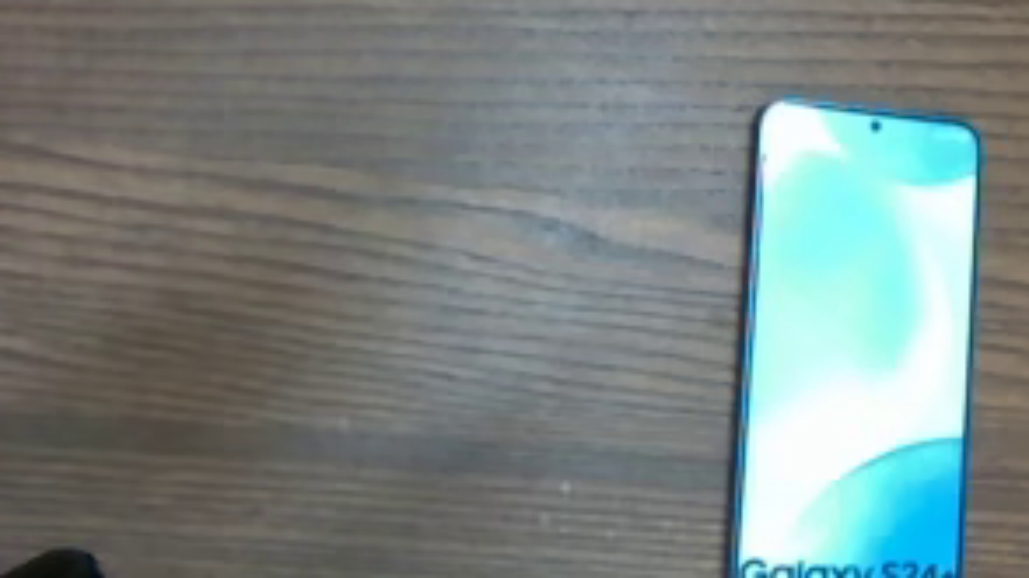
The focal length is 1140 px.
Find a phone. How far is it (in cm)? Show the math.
Location: (848, 534)
Endpoints: (744, 357), (972, 370)
Span in the image = sqrt((972 - 744)^2 + (370 - 357)^2) = 228 px
True span ≈ 7.5 cm
Depth = focal length * true span / span in the image = 1140 * 7.5 / 228 = 37.5 cm
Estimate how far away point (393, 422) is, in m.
0.323
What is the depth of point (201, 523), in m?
0.309
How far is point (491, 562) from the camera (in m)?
0.328
